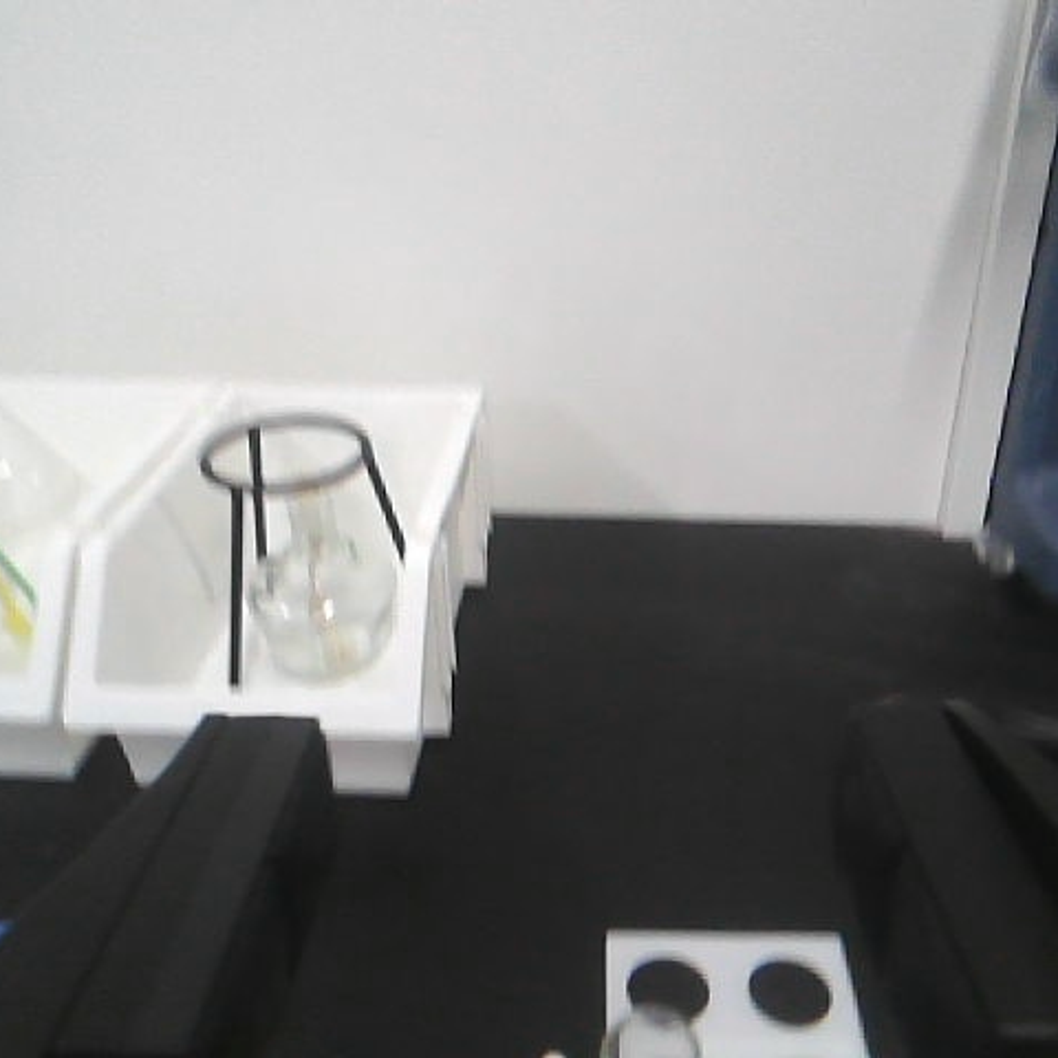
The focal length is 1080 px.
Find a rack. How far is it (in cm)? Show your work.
Pixel: (728, 988)
Edges: (605, 994), (854, 994)
Size in pixels = 854 - 605 = 249 px
True size ≈ 6.9 cm
Depth = focal length × true size / size in pixels = 1080 × 6.9 / 249 = 29.9 cm
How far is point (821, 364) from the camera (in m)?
0.679
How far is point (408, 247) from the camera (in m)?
0.664
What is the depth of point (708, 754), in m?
0.528
